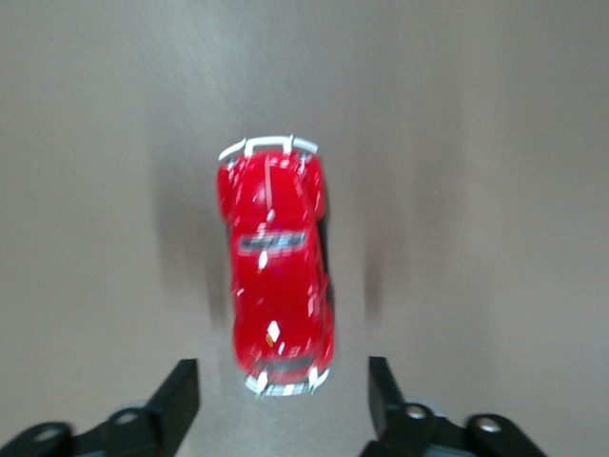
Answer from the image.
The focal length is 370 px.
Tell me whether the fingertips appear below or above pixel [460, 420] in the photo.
above
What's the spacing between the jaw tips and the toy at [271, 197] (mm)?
78
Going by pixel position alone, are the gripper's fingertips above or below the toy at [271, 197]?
below
